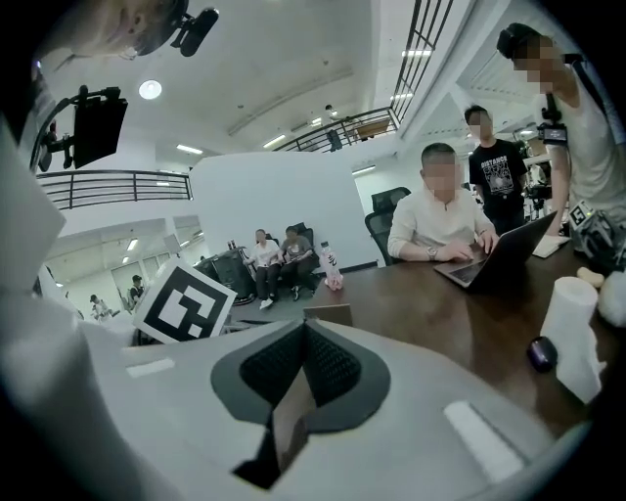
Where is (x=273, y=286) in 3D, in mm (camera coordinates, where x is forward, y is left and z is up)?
(2212, 589, -602)

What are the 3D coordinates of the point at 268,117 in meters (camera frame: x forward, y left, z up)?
(4.322, 1.584, 4.787)

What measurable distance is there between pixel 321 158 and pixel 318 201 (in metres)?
0.774

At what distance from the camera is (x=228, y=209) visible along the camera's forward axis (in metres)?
2.842

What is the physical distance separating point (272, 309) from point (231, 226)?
197.1 centimetres

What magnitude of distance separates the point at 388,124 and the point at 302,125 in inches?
144.46

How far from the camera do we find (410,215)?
2.153 ft

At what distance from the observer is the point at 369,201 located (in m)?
4.216

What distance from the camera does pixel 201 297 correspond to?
0.335 ft

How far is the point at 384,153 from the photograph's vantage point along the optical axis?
3.317m

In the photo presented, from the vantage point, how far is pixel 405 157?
3.669 meters

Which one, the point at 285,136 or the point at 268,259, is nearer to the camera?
the point at 268,259

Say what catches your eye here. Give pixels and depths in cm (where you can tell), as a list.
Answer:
- white roll (572, 329)
- pink bottle (333, 270): 60.2 cm
- brown pen holder (328, 314): 22.9 cm
- marker cube (186, 299): 9.3 cm
- dark wooden table (420, 307): 34.0 cm
- laptop (493, 257)

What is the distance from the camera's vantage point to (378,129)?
3.212 metres

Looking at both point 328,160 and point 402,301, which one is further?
point 328,160

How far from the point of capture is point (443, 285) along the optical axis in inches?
14.83

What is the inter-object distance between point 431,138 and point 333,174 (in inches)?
131.88

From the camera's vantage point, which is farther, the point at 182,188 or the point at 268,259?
the point at 182,188
